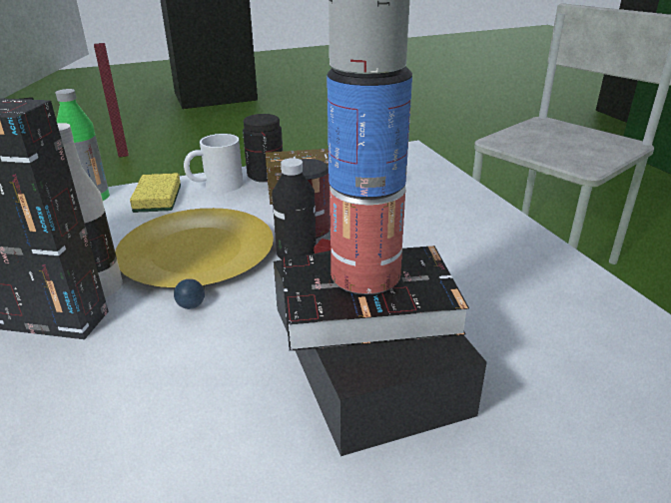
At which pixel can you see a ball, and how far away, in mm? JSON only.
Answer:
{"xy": [189, 293], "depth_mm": 720}

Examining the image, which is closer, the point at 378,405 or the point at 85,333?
the point at 378,405

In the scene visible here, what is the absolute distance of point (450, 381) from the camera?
54.0cm

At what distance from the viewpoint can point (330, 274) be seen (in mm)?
613

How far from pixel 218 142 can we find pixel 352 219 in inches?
24.10

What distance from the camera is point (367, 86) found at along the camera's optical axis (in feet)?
1.52

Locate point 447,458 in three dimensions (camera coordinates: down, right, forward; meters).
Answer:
(0.197, 0.107, 0.539)

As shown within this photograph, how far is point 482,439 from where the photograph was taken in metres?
0.56

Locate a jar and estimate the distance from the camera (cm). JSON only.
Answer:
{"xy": [261, 143], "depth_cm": 104.0}

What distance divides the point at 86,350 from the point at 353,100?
1.468ft

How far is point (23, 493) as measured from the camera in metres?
0.51

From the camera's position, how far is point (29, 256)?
637 mm

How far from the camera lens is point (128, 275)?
78.7 cm

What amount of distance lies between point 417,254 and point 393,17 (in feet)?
0.92

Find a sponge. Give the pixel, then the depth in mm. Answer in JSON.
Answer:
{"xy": [156, 193], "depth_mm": 990}

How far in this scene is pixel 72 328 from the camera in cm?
68.5

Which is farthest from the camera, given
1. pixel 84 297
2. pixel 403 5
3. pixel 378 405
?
pixel 84 297

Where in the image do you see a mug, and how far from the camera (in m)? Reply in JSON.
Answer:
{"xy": [218, 163], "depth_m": 1.020}

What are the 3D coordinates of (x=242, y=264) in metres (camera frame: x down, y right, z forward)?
(0.019, -0.134, 0.813)

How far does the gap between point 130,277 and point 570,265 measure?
627 millimetres

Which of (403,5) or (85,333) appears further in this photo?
(85,333)
